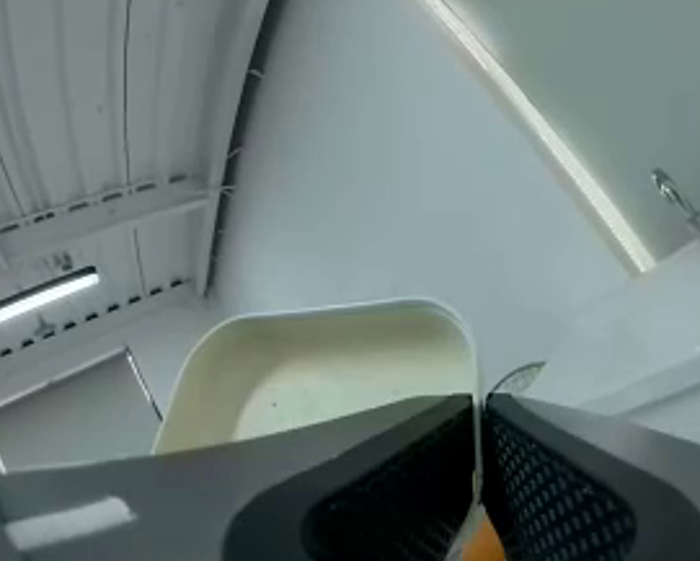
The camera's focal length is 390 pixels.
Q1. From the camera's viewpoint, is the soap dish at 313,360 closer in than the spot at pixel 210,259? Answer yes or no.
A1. Yes

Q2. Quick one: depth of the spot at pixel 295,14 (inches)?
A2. About 63.7 inches

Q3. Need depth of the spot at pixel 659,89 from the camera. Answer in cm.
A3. About 71.5 centimetres

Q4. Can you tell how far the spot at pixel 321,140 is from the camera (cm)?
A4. About 178.8 centimetres

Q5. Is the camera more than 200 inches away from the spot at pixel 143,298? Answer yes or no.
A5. No

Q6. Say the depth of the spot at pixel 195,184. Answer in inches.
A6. About 111.3 inches

